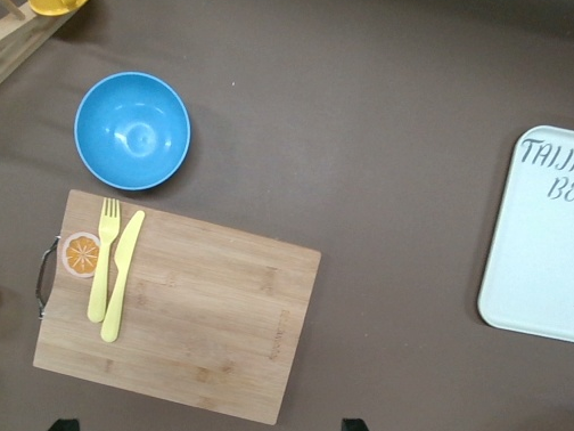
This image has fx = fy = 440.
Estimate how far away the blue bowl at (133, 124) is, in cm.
50.4
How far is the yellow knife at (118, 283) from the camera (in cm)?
56.5
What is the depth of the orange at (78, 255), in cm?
55.7
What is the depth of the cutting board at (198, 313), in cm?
56.5
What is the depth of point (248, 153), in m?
0.566
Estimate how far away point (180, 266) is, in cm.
56.4
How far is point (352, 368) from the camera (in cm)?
59.1
